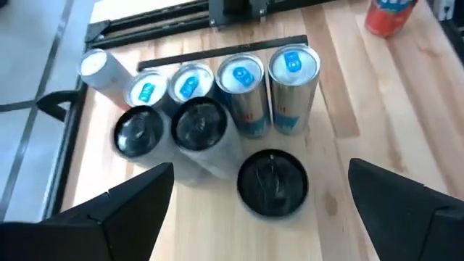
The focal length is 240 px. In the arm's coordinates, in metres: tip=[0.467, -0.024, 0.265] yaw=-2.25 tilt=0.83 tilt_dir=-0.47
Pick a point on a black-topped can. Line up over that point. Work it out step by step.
Black-topped can: pixel (273, 180)
Spot straight below the gripper: (270, 200)
Error right in the image ≈ 0.004 m
Error up in the image ≈ 0.015 m
Image right, in the arm's axes = (cos(yaw), sin(yaw)) = (cos(-2.25), sin(-2.25)) = (-0.628, -0.778)
Image up, in the arm's axes = (-sin(yaw), cos(yaw)) = (0.778, -0.628)
Move = error right * image right + error up * image up = 0.004 * (-0.628, -0.778) + 0.015 * (0.778, -0.628) = (0.009, -0.013) m
Goal = tip + move = (0.467, -0.024) + (0.009, -0.013) = (0.476, -0.037) m
Distance to move = sqrt(0.009^2 + (-0.013)^2) = 0.016 m
Lined up to begin with (within 0.02 m)? 0.016 < 0.02, so yes
